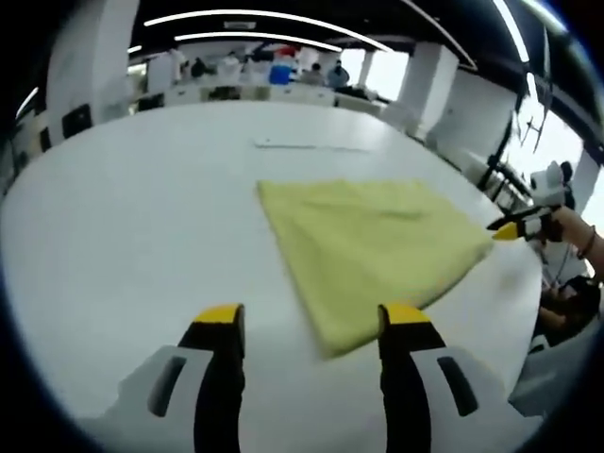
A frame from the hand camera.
Query: Compute the depth difference, pixel (309,110) minus pixel (304,150). In centimeters, please.
Result: 35.8 centimetres
Query: Compute the depth difference, pixel (439,123) minus pixel (318,93). In centimeters, please.
Result: 125.9 centimetres
Query: Compute the depth difference, pixel (464,135) minus pixel (195,108). In centimeters, please.
Result: 244.9 centimetres
Query: Does pixel (442,354) lie beyond 3 centimetres of the camera? Reply YES or NO.
Result: YES
